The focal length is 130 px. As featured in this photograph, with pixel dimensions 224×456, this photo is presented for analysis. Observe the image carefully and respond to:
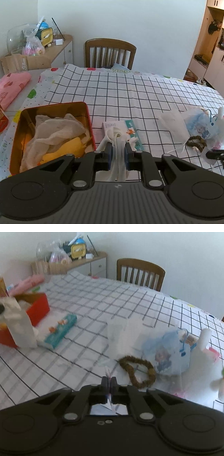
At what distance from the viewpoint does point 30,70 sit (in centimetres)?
56.4

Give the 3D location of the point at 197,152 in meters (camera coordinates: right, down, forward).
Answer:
(0.250, 0.119, 0.306)

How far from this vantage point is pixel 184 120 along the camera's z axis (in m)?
0.38

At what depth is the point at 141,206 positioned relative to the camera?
0.141 ft

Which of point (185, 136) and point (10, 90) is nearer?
point (185, 136)

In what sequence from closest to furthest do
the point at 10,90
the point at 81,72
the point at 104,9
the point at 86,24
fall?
the point at 10,90 < the point at 81,72 < the point at 104,9 < the point at 86,24

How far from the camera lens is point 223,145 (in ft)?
0.98

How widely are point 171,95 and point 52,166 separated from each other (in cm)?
52.2

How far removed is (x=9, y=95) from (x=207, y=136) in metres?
0.73

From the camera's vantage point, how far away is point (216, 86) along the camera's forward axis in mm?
1888

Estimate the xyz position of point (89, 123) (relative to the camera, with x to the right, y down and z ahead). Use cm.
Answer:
(-5.6, 2.7, 30.8)

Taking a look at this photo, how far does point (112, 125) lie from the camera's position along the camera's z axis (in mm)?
332

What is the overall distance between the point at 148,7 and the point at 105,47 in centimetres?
57.1

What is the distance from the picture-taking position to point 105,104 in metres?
0.42

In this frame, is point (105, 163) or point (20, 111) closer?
point (105, 163)

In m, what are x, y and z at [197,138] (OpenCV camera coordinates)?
(0.262, 0.080, 0.329)

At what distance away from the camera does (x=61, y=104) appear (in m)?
0.32

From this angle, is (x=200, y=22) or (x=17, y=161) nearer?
(x=17, y=161)

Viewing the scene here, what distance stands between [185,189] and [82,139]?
27.5cm

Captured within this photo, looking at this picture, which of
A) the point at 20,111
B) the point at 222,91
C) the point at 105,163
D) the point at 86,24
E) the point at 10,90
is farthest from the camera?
the point at 222,91

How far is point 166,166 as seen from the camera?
0.08 meters

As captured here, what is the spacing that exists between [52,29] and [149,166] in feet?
3.67

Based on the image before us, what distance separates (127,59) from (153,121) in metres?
0.88
